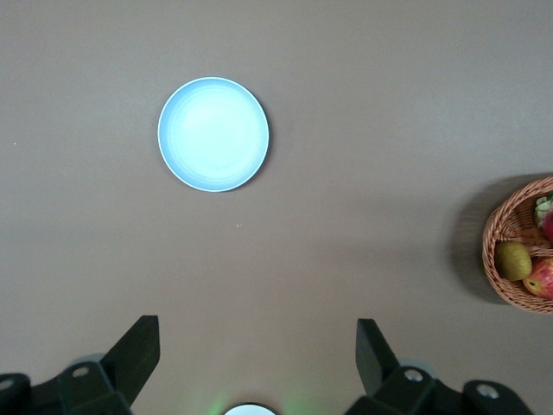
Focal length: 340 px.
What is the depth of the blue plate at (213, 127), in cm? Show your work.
Real size: about 19.8 cm
Edge pixels: (213, 77), (213, 191)
Size in pixels = 191 - 77 = 114 px
Distance from the camera = focal length * real size / size in pixels = 340 * 19.8 / 114 = 59.1 cm
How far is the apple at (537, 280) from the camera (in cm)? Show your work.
Real size: about 6.4 cm
Edge pixels: (537, 258), (537, 296)
Size in pixels = 296 - 258 = 38 px
Distance from the camera = focal length * real size / size in pixels = 340 * 6.4 / 38 = 57.3 cm
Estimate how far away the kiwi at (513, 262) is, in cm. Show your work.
Real size: about 6.8 cm
Edge pixels: (513, 241), (513, 280)
Size in pixels = 280 - 241 = 39 px
Distance from the camera = focal length * real size / size in pixels = 340 * 6.8 / 39 = 59.3 cm
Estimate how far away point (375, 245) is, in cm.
63.8
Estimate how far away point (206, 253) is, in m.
0.655
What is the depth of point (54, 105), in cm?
61.6
